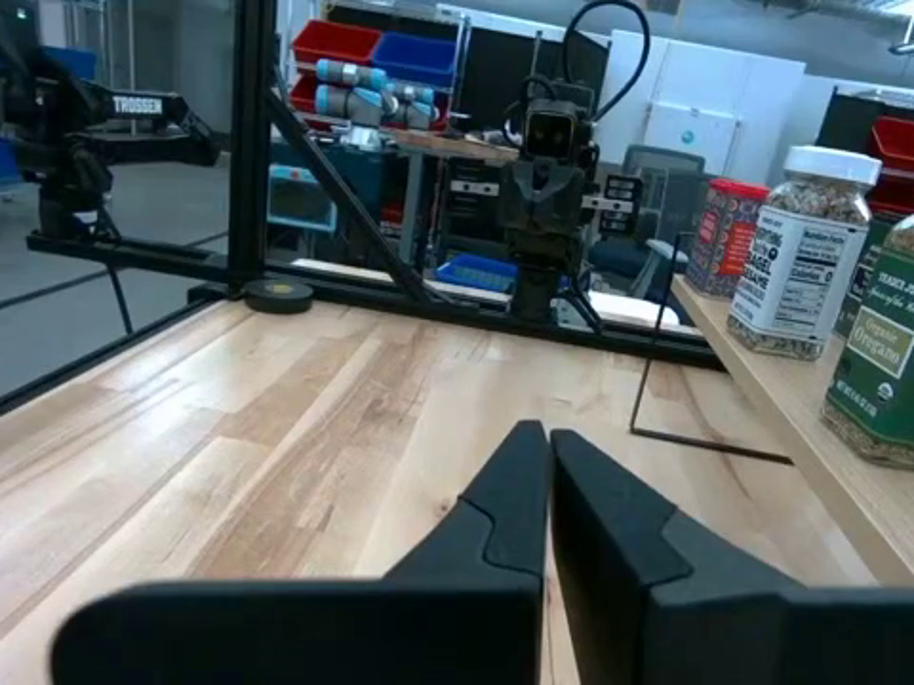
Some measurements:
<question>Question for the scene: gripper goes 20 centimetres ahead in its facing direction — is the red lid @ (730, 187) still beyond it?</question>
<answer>Yes.</answer>
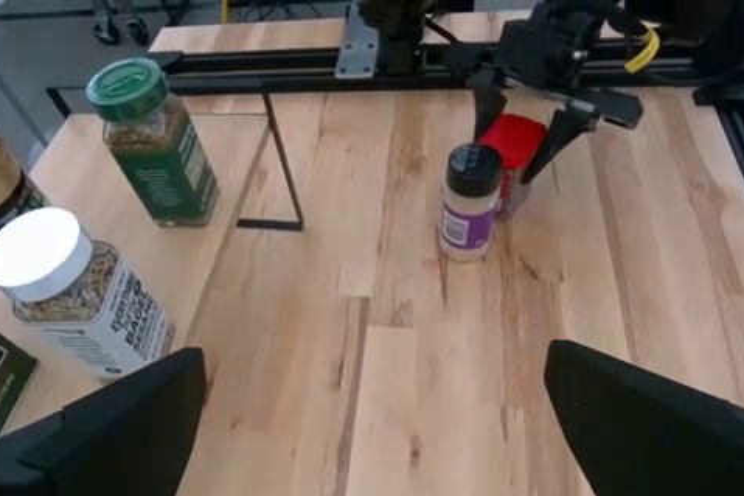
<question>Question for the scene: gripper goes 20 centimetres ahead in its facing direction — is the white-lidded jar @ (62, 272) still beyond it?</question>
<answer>No.</answer>
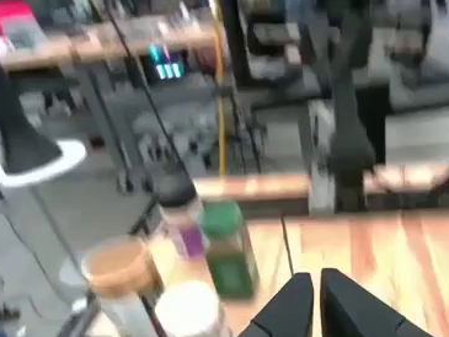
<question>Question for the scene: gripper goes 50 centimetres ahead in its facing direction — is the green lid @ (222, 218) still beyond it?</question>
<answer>No.</answer>
